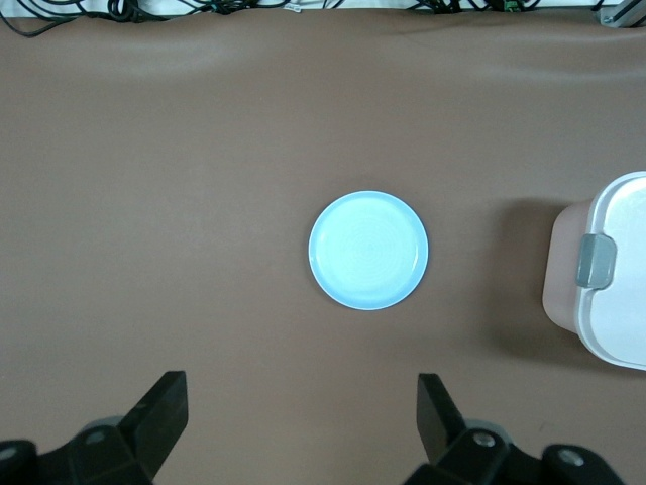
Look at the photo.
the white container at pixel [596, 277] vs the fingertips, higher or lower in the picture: higher
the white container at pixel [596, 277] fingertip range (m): 0.449
